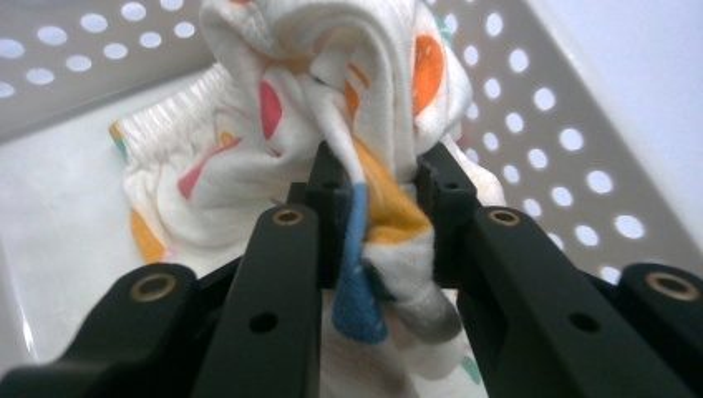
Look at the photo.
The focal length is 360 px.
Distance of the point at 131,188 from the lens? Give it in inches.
Approximately 5.7 in.
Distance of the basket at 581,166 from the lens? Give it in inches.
Approximately 4.3 in.
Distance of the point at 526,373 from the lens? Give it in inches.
Approximately 2.3 in.
